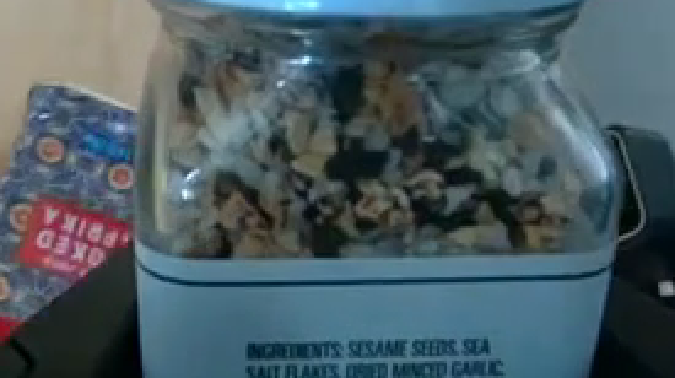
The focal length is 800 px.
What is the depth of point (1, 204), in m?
0.222
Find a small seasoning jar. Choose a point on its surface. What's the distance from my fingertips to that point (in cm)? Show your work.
Where the fingertips would meet: pixel (325, 267), depth: about 11.0 cm
Small seasoning jar: pixel (379, 185), depth: about 6.3 cm
Forward = object depth - fingertip depth = 6.3 - 11.0 = -4.7 cm
Right of the fingertips: about 0.0 cm
Down from the fingertips: about -1.5 cm
Distance = sqrt(forward^2 + right^2 + down^2) = sqrt((-4.7)^2 + 0.0^2 + (-1.5)^2) = 4.9 cm
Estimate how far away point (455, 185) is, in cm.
6.3
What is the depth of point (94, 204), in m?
0.232
